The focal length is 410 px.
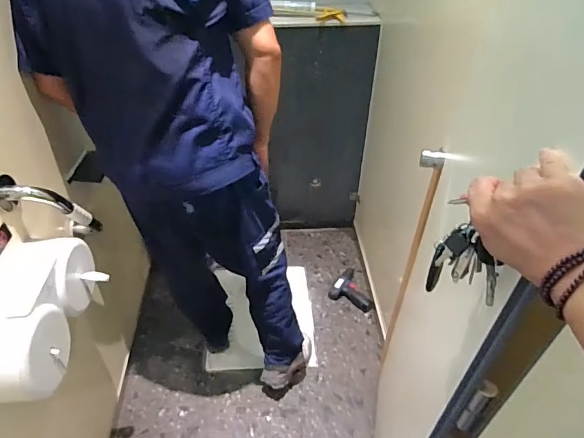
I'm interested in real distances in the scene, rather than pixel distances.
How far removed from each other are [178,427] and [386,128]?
1257 millimetres

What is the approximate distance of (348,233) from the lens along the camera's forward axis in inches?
73.11

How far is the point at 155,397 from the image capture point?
52.40 inches

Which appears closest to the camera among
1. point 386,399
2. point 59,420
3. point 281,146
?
point 59,420

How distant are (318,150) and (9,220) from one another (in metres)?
1.149

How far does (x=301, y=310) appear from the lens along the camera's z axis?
62.21 inches

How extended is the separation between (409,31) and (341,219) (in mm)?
796

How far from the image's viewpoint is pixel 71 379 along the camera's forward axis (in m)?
1.046

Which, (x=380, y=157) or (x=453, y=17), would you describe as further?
(x=380, y=157)

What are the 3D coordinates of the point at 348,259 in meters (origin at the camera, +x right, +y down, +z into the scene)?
(0.243, 0.174, 1.774)

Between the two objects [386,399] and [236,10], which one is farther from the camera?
[386,399]

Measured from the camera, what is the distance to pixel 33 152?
0.926m

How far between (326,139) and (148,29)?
0.992 meters

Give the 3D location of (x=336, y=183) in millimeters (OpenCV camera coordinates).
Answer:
(191, -151, 1769)

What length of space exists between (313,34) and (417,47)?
347mm

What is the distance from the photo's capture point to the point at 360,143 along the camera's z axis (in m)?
1.666

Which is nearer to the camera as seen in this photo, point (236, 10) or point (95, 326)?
point (236, 10)

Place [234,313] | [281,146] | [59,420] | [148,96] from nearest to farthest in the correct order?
[148,96]
[59,420]
[234,313]
[281,146]

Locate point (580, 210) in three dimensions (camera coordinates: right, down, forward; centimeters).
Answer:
(20.1, -0.6, 29.3)

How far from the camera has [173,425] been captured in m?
1.256

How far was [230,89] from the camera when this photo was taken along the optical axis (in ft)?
2.933

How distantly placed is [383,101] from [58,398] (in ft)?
4.537

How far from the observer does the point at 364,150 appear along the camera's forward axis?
1672 millimetres
